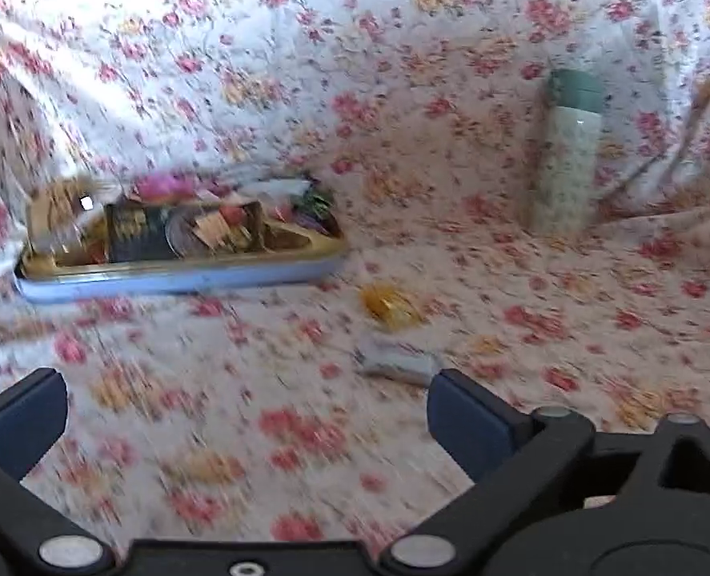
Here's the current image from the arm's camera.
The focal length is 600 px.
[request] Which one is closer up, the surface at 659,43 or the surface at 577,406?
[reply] surface at 577,406
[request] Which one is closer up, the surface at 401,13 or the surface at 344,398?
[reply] surface at 344,398
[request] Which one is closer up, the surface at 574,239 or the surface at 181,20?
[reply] surface at 181,20
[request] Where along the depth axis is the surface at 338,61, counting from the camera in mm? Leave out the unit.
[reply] 571
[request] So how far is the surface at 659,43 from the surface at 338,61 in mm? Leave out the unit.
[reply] 355
